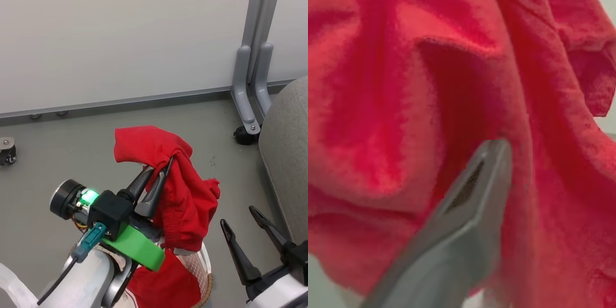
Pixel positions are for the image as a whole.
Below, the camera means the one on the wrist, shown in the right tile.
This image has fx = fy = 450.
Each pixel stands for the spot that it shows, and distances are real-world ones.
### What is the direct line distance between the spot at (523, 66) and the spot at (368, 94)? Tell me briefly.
Straight line: 44 millimeters.

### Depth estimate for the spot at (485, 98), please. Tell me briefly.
About 123 millimeters from the camera.

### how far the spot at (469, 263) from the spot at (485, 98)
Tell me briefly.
That's roughly 50 millimeters.

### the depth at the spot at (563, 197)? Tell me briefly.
Estimated at 146 millimeters.

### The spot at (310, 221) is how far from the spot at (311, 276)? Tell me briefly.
They're about 779 millimeters apart.

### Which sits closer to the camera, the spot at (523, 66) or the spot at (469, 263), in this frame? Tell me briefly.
The spot at (469, 263), I think.

